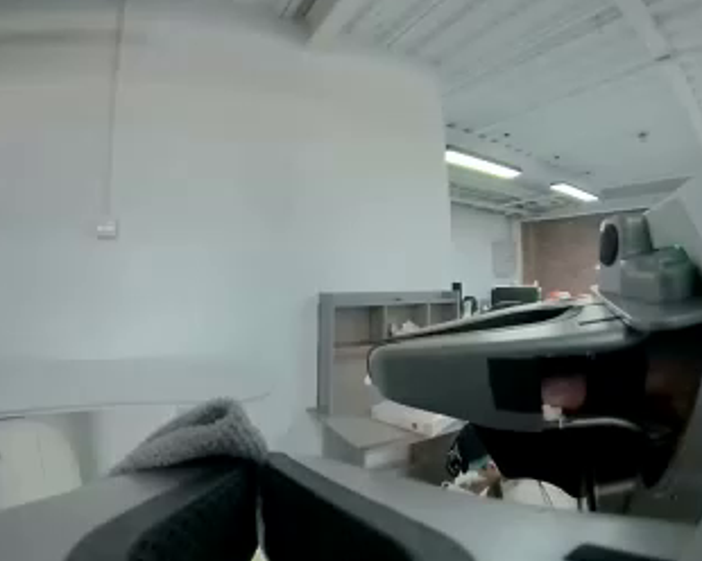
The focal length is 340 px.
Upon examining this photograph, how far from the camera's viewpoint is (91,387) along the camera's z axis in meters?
0.88

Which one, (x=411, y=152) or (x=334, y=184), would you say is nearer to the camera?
(x=334, y=184)

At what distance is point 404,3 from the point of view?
171.3 centimetres

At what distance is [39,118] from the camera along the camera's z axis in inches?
41.06

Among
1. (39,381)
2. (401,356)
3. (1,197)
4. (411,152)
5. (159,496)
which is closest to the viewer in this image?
(159,496)

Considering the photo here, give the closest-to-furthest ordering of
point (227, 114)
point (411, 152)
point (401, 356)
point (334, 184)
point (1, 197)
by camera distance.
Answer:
point (401, 356) < point (1, 197) < point (227, 114) < point (334, 184) < point (411, 152)

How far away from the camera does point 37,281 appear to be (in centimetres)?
106.4

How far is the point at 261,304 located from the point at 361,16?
70.98 inches

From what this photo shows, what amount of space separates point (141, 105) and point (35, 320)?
1126 millimetres

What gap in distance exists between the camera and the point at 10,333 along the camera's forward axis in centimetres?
99.1

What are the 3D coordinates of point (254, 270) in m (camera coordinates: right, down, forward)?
(-0.461, -0.051, 1.606)

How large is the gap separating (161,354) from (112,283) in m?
0.40

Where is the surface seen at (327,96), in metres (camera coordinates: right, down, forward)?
(-0.098, -1.056, 1.837)

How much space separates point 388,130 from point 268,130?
2.589 feet

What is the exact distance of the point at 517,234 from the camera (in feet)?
17.93

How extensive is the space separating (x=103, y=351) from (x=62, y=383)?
37.3 centimetres

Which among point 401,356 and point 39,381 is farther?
point 39,381

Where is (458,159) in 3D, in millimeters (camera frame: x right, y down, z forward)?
(977, -1059, 3014)

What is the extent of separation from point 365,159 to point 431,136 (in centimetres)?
60.9

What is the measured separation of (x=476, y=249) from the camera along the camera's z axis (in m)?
4.93

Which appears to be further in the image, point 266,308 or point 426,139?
point 426,139

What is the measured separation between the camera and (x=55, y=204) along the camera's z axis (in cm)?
110.4

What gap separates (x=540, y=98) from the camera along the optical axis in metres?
2.70
